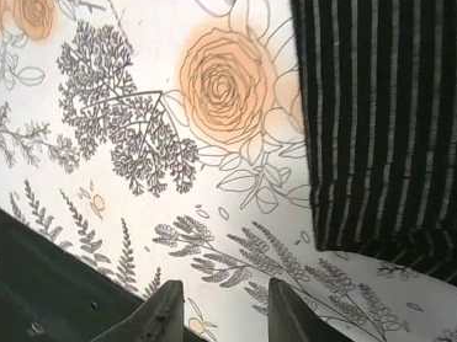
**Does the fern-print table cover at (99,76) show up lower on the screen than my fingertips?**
No.

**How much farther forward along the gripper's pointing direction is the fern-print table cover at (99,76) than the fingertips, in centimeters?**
Roughly 9.7 centimeters.

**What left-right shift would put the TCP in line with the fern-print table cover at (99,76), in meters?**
Left 0.054 meters.

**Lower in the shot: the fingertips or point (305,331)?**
Point (305,331).

